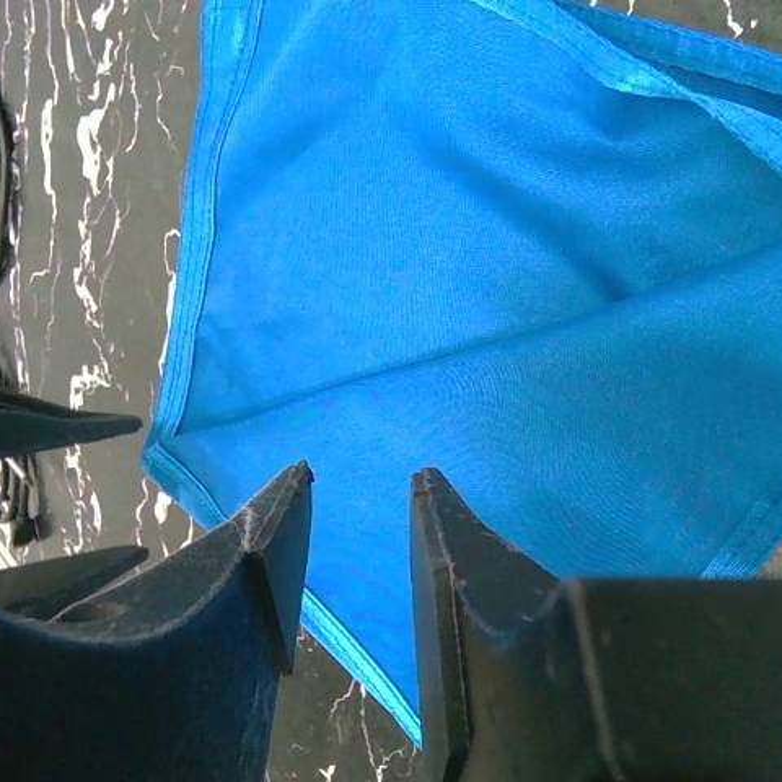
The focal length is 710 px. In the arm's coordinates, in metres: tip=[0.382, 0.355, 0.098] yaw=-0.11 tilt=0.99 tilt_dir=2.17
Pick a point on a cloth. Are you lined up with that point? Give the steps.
Cloth: at (585, 248)
Going straight down, the gripper lands at: (543, 426)
Gap right in the image ≈ 0.012 m
Gap up in the image ≈ 0.050 m
Image right, in the arm's axes = (cos(yaw), sin(yaw)) = (cos(-0.11), sin(-0.11)) = (0.994, -0.110)
Image up, in the arm's axes = (-sin(yaw), cos(yaw)) = (0.110, 0.994)
Move = gap right × image right + gap up × image up = 0.012 × (0.994, -0.110) + 0.050 × (0.110, 0.994) = (0.017, 0.048) m
New position = tip + move = (0.382, 0.355) + (0.017, 0.048) = (0.399, 0.403) m
Length of the move = √(0.017² + 0.048²) = 0.051 m
Lined up (within 0.02 m)? 0.051 ≥ 0.02, so no
